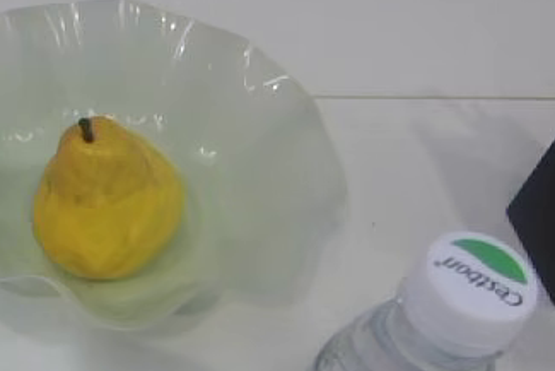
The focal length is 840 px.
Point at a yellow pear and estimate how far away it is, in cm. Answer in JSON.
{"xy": [110, 194], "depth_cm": 37.0}
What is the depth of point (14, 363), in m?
0.385
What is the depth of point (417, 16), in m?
0.607
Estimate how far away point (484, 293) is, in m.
0.218
